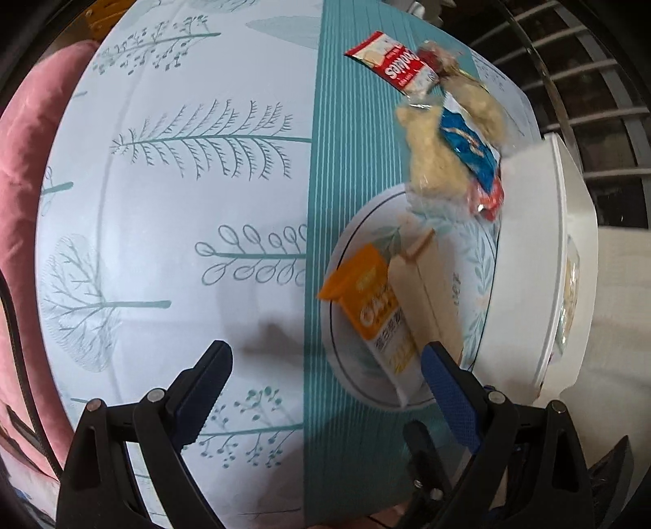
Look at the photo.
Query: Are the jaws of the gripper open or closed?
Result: The jaws of the gripper are open.
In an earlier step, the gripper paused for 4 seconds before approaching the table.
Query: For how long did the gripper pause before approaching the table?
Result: 4 seconds
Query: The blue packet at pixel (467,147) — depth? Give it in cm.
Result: 14.9 centimetres
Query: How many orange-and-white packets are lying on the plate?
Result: One packet
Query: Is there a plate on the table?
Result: Yes, there is a round plate on the table.
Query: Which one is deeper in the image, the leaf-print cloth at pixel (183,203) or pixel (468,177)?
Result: Pixel (468,177)
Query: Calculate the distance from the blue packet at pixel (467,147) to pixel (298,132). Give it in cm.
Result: 12.6 centimetres
